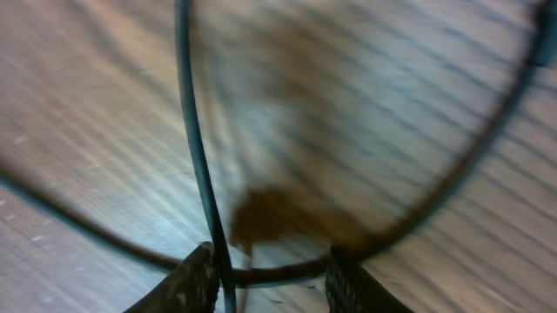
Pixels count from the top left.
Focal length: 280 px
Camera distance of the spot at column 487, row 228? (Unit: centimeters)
approximately 9.4 cm
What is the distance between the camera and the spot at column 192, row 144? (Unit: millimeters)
approximately 100 mm
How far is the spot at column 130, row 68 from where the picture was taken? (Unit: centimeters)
approximately 9.7 cm
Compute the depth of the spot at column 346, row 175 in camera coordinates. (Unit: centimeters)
approximately 9.6 cm
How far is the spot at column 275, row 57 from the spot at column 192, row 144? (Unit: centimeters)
approximately 4.1 cm
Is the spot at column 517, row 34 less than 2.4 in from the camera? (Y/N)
N
